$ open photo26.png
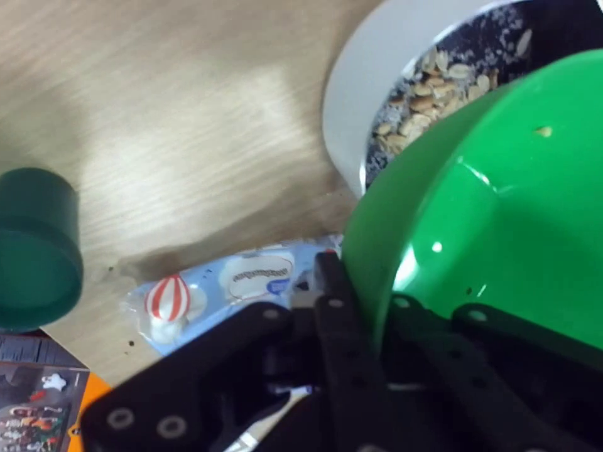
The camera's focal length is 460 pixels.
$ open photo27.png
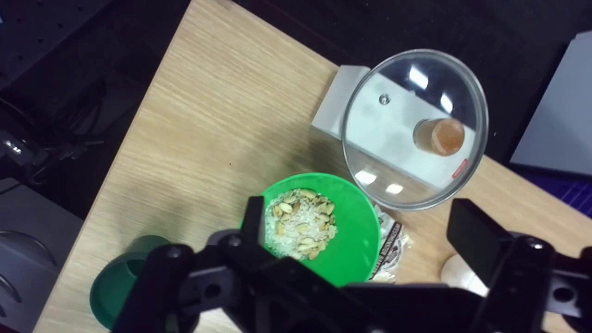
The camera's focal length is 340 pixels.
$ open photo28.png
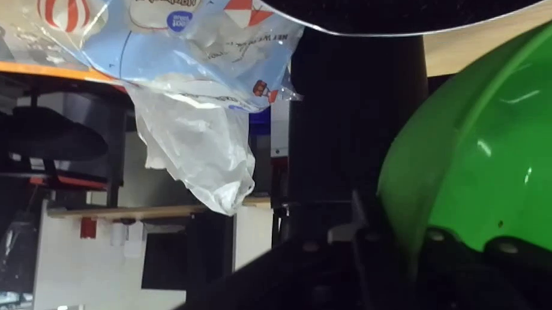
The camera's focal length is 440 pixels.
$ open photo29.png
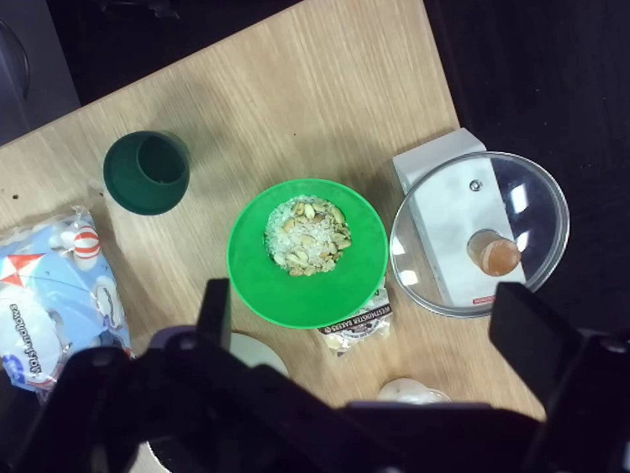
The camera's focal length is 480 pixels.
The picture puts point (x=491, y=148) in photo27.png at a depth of 153.2cm.
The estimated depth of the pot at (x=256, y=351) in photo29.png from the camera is 56.1cm.
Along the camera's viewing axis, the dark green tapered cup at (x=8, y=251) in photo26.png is 25.0cm out.
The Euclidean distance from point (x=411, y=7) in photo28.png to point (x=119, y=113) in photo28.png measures 292.2cm.
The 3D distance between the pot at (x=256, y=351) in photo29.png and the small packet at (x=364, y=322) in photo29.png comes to 13.0cm.
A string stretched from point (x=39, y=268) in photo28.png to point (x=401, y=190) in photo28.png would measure 279.9cm.
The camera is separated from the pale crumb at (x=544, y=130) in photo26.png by 18.8cm.
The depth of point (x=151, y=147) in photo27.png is 36.5cm.
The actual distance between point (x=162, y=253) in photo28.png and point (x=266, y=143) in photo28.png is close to 99.9cm.
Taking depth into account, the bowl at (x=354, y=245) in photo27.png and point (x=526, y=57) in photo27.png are 156.0cm apart.
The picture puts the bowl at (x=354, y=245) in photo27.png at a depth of 40.2cm.
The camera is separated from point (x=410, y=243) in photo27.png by 43.2cm.
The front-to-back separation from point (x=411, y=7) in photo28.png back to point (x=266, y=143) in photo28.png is 231.4cm.
